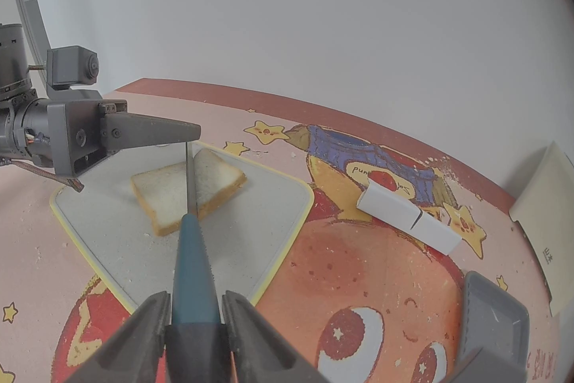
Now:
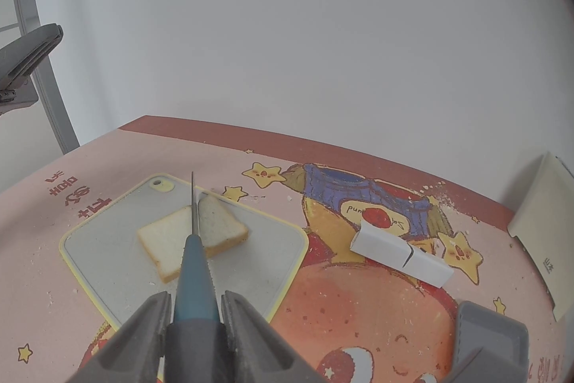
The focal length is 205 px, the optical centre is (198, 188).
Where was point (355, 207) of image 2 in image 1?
[361, 168]
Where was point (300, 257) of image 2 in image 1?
[305, 211]
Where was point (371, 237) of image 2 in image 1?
[380, 195]
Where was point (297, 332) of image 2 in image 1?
[303, 288]
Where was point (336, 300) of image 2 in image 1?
[343, 256]
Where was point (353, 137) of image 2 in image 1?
[359, 103]
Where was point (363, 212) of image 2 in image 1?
[369, 174]
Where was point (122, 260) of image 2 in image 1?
[116, 211]
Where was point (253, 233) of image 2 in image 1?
[255, 186]
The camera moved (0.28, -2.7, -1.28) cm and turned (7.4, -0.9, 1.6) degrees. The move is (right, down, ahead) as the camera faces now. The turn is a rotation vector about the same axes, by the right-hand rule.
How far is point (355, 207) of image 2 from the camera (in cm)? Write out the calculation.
In image 1: (361, 168)
Lens distortion: too large to triangulate
Depth ≈ 22.8 cm
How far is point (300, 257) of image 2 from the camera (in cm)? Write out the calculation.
In image 1: (305, 211)
Lens distortion: too large to triangulate
Depth ≈ 18.7 cm
